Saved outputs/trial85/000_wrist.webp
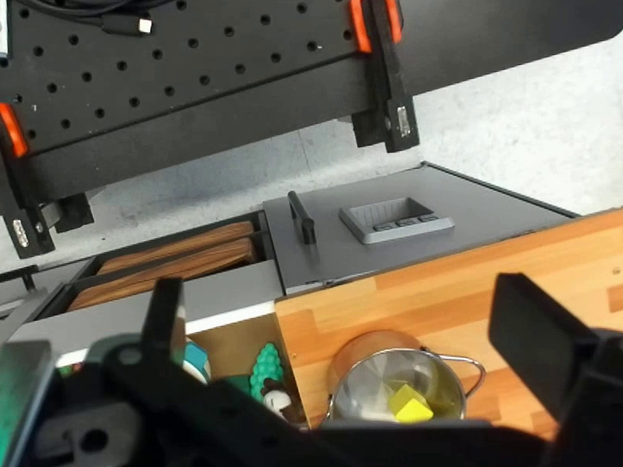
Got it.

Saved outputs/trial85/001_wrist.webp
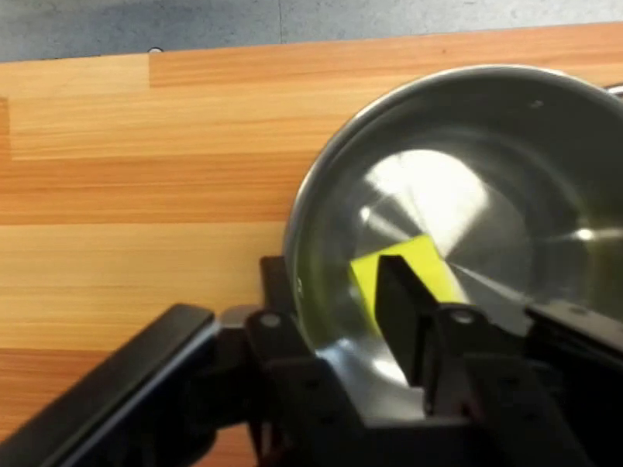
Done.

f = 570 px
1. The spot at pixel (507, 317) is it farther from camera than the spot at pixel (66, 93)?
no
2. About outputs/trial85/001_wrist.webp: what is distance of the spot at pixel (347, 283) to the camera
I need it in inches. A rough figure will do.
9 inches
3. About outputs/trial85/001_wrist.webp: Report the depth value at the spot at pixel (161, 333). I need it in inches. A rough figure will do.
4 inches
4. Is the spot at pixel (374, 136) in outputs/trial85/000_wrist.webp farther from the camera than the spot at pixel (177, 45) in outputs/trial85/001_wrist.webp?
no
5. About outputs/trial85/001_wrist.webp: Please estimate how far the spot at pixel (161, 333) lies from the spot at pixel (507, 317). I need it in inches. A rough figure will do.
6 inches
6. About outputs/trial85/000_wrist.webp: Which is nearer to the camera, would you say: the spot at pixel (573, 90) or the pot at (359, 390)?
the pot at (359, 390)
